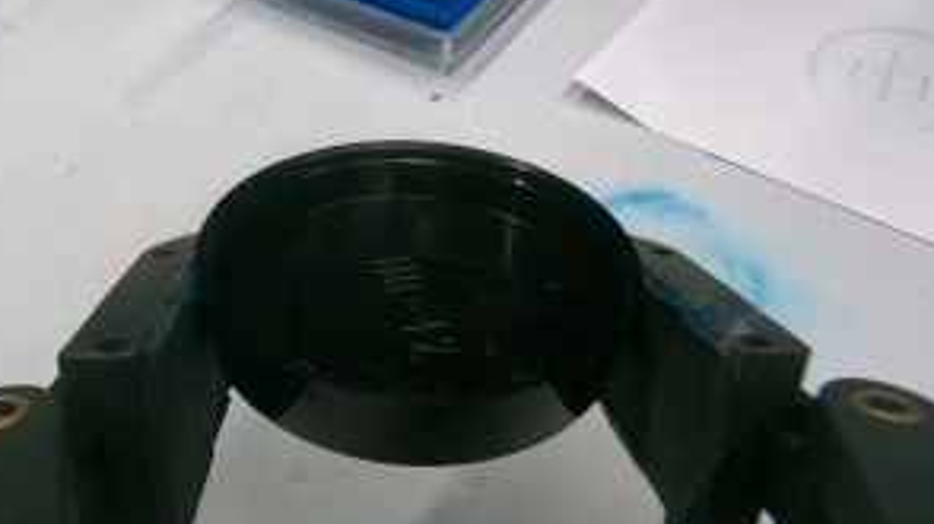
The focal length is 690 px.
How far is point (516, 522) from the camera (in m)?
0.137
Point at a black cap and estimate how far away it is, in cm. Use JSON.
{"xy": [420, 296], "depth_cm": 9.5}
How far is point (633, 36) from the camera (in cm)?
20.2
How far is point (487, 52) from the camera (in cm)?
20.8
